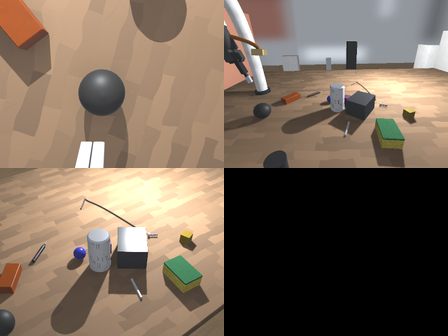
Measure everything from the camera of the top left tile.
gripper has to go left to reach the block?
Options: No | Yes
Yes
Along the approach vector, what's the offset from the TCP to the block?
Options: 23.0 inches | 9.2 inches | 5.8 inches | 14.5 inches
5.8 inches
I want to point straight at the block. In my camera view, up or down?
Options: up | down
up
